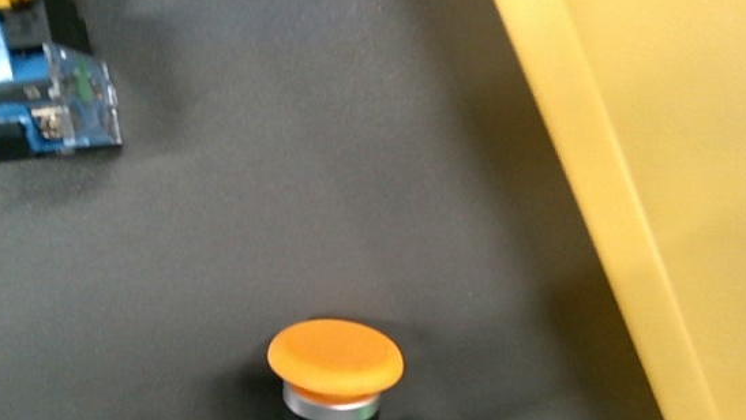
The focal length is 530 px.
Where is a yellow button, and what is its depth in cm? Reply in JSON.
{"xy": [332, 359], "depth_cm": 15.3}
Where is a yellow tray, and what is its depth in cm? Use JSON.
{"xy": [629, 22], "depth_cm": 15.0}
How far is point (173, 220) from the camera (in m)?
0.161
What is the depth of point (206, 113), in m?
0.154
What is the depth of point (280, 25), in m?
0.150
